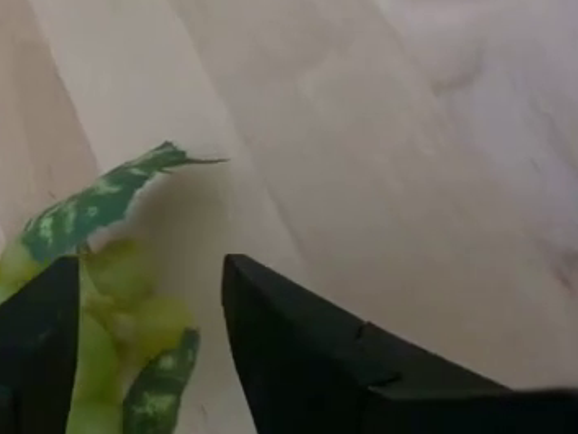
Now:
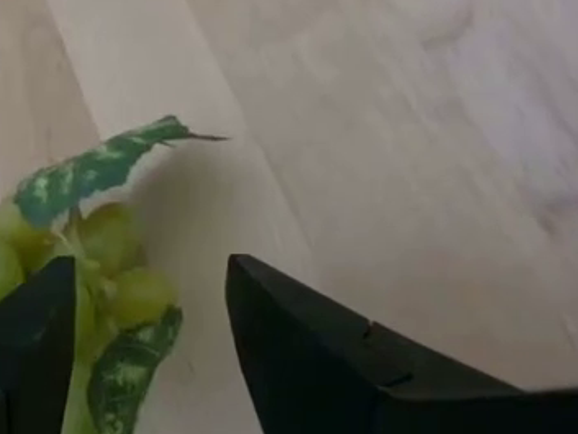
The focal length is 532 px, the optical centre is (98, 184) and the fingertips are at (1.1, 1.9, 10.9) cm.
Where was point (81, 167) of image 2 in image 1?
[82, 205]
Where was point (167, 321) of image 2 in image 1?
[186, 344]
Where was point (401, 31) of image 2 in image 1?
[410, 75]
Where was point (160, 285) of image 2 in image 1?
[175, 310]
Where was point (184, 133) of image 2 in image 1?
[181, 159]
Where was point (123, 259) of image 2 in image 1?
[137, 292]
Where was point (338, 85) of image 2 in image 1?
[341, 122]
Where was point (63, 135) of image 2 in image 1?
[62, 170]
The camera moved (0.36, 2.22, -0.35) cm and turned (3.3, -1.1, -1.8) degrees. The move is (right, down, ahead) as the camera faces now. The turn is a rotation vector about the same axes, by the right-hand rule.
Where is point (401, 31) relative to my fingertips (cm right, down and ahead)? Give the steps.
In image 1: (410, 75)
Lens distortion: small
Corrected for the turn = (410, 75) rotated by (-3.3, 1.1, 1.8) degrees = (424, 116)
Shift in y = 116 − 31 = 85 px
Pixels from centre = 116 − 184 = -68 px
Depth = (focal length × move down − pixels from centre × move ahead) ÷ shift = (532 × 2.22 − (-68) × (-0.35)) ÷ 85 = (1181.04 − 23.8) ÷ 85 = 1157.24 ÷ 85 = 13.6 cm
Right of the camera = (x − centre x) × depth ÷ focal length = (401 − 98) × 13.6 ÷ 532 = 7.7 cm
Down from the camera = (y − centre y) × depth ÷ focal length = (31 − 184) × 13.6 ÷ 532 = -3.9 cm
From the fingertips = (right, down, depth) − fingertips = (7.7, -3.9, 13.6) − (1.1, 1.9, 10.9) = (6.6, -5.8, 2.7) cm
Would the fingertips close on that exact spot? no
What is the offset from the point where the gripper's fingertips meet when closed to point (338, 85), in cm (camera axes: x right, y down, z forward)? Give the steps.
In image 1: (341, 122)
Lens distortion: small
Corrected for the turn = (341, 122) rotated by (-3.3, 1.1, 1.8) degrees = (354, 160)
Shift in y = 160 − 85 = 75 px
Pixels from centre = 160 − 184 = -24 px
Depth = (focal length × move down − pixels from centre × move ahead) ÷ shift = (532 × 2.22 − (-24) × (-0.35)) ÷ 75 = (1181.04 − 8.4) ÷ 75 = 1172.64 ÷ 75 = 15.6 cm
Right of the camera = (x − centre x) × depth ÷ focal length = (338 − 98) × 15.6 ÷ 532 = 7.0 cm
Down from the camera = (y − centre y) × depth ÷ focal length = (85 − 184) × 15.6 ÷ 532 = -2.9 cm
From the fingertips = (right, down, depth) − fingertips = (7.0, -2.9, 15.6) − (1.1, 1.9, 10.9) = (5.9, -4.8, 4.7) cm
Would the fingertips close on that exact spot? no
